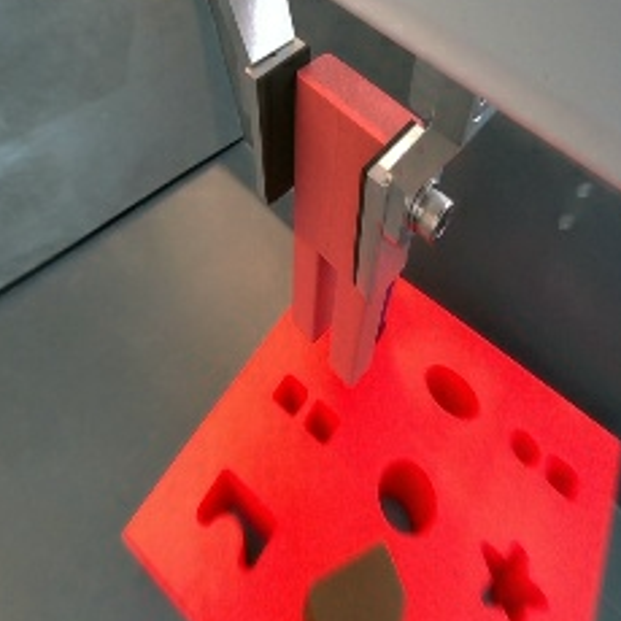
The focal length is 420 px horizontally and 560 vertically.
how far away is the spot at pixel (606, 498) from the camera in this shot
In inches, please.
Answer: 10.5 in
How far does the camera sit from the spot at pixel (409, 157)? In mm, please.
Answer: 109 mm
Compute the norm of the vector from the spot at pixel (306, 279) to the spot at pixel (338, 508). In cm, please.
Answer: 12.4 cm
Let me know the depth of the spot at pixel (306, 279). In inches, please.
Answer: 7.0 in
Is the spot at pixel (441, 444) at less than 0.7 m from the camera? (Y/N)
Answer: Y
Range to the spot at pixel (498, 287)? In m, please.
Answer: 0.336 m
